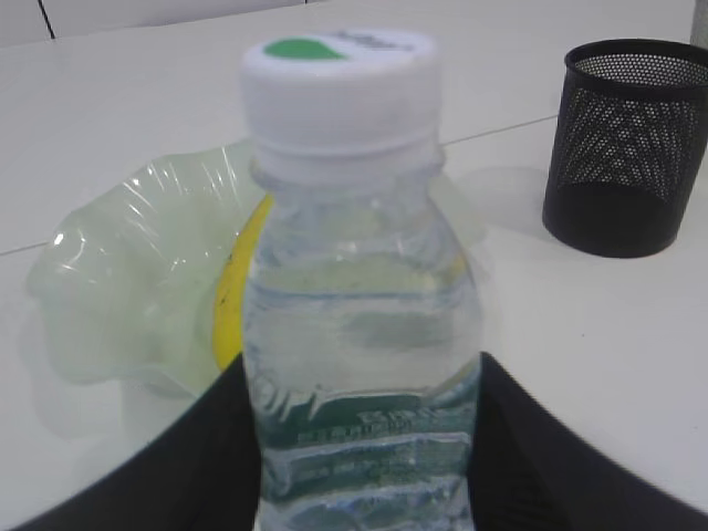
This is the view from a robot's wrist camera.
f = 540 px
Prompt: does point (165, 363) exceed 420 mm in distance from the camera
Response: no

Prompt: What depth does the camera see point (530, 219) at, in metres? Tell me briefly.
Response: Point (530, 219) lies at roughly 0.362 m from the camera.

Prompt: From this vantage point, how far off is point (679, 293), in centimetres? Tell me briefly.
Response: Looking through the camera, point (679, 293) is about 29.7 cm away.

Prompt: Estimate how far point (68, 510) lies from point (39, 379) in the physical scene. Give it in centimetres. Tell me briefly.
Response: Taking depth into account, point (39, 379) and point (68, 510) are 24.5 cm apart.

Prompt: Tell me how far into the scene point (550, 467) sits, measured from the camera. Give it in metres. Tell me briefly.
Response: The camera is separated from point (550, 467) by 0.074 m.

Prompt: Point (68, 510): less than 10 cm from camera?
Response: yes

